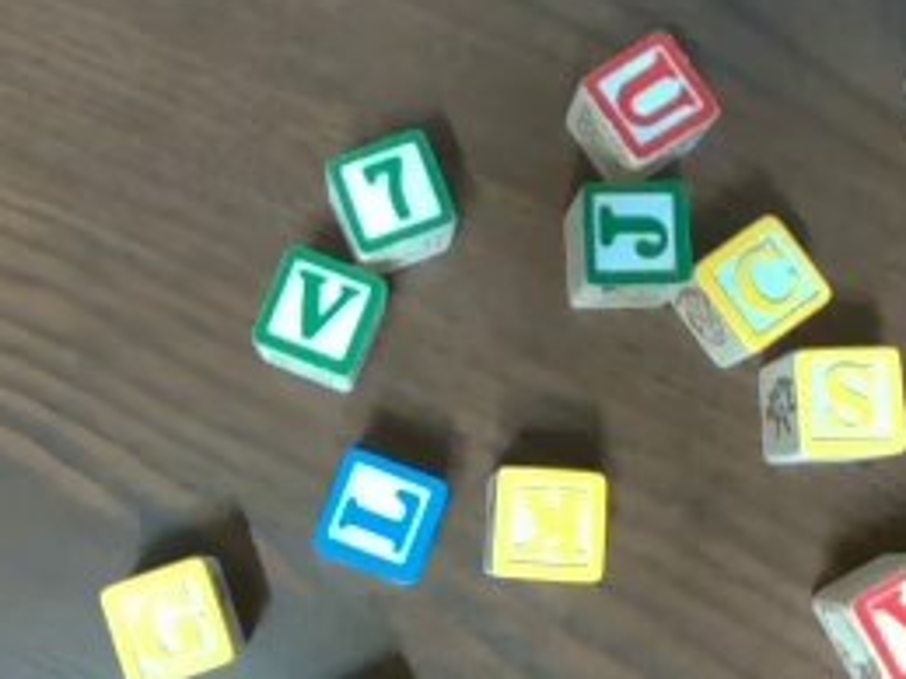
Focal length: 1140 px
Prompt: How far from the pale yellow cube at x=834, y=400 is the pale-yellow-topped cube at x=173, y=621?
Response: about 19.3 centimetres

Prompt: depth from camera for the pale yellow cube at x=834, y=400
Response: about 31.6 centimetres

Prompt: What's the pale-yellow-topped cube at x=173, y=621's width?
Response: about 3.3 centimetres

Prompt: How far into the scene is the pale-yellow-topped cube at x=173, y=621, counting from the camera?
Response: about 31.0 centimetres

